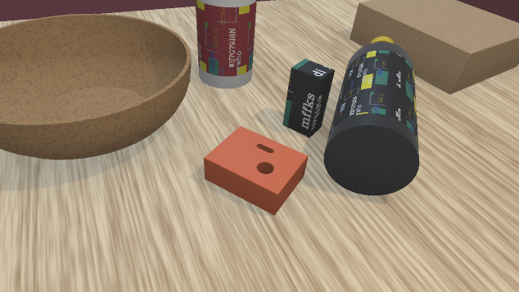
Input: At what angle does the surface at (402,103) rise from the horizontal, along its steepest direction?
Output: about 23°
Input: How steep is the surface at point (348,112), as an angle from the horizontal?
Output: about 46°
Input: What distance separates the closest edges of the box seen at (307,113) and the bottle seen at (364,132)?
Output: about 0.9 cm
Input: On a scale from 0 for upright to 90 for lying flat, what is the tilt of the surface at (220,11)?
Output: about 0°
